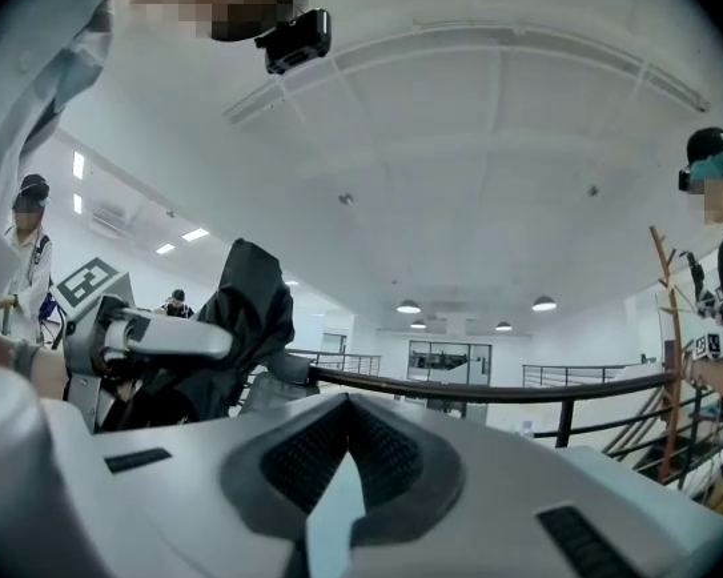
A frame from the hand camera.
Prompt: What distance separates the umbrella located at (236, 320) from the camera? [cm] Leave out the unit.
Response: 14.7

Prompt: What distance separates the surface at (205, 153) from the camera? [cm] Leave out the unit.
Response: 162.1

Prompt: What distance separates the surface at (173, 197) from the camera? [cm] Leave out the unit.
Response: 146.5

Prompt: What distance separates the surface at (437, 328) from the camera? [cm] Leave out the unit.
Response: 691.1

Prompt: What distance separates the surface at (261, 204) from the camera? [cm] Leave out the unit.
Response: 246.4

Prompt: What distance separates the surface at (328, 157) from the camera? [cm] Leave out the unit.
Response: 250.3

